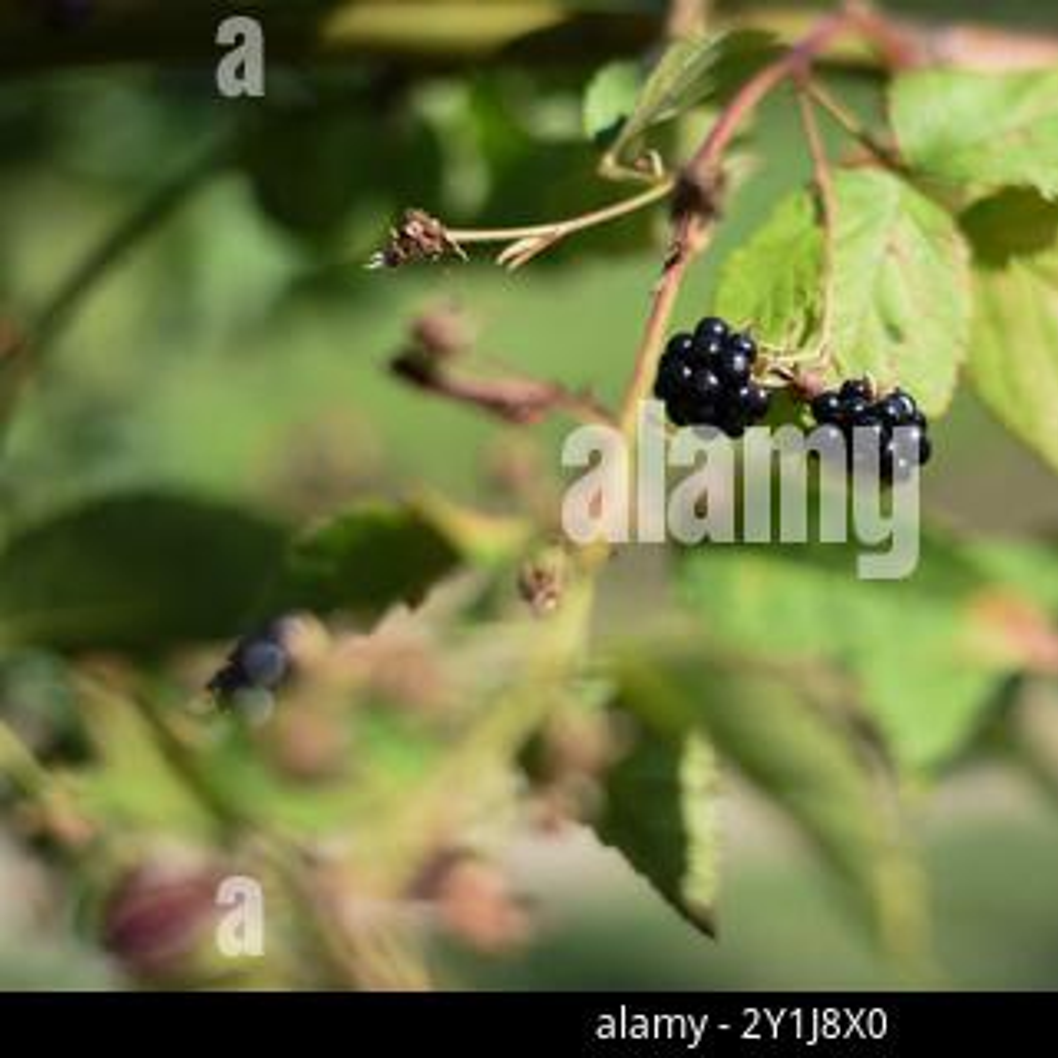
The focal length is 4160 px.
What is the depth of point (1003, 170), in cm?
56.4
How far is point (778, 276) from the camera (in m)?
0.546
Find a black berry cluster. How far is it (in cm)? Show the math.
Pixel: (874, 428)
Opposite edges: (814, 398), (927, 457)
Size in pixels = √((927 − 814)² + (457 − 398)²) = 127 px
Real size ≈ 1.6 cm
Distance = focal length × real size ÷ size in pixels = 4160 × 1.6 ÷ 127 = 52.4 cm
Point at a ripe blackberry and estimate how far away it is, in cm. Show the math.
Pixel: (712, 378)
Opposite edges: (676, 335), (745, 428)
Size in pixels = √((745 − 676)² + (428 − 335)²) = 116 px
Real size ≈ 1.4 cm
Distance = focal length × real size ÷ size in pixels = 4160 × 1.4 ÷ 116 = 50.2 cm
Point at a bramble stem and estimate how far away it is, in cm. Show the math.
Pixel: (570, 223)
Opposite edges: (454, 239), (672, 190)
Size in pixels = √((672 − 454)² + (239 − 190)²) = 223 px
Real size ≈ 2.8 cm
Distance = focal length × real size ÷ size in pixels = 4160 × 2.8 ÷ 223 = 52.2 cm
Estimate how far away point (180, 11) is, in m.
0.647
